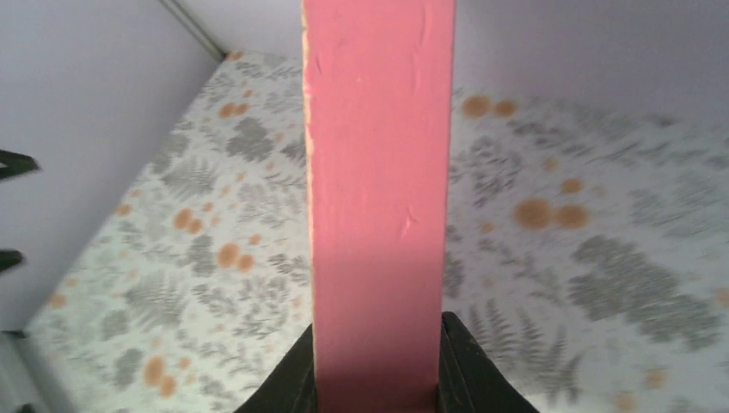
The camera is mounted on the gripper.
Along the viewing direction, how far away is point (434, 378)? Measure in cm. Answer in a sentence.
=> Relative to the camera, point (434, 378) sits at a depth of 7.9 cm.
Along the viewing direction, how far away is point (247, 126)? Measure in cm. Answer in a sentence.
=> Relative to the camera, point (247, 126) sits at a depth of 69.8 cm.
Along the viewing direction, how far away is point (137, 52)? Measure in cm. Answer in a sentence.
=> Relative to the camera, point (137, 52) sits at a depth of 74.2 cm.
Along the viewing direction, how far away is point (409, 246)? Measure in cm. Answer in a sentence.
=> Relative to the camera, point (409, 246) sits at a depth of 7.6 cm.
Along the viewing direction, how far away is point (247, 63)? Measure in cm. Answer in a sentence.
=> Relative to the camera, point (247, 63) sits at a depth of 79.2 cm.
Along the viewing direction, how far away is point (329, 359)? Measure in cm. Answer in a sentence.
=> Relative to the camera, point (329, 359) sits at a depth of 7.8 cm.
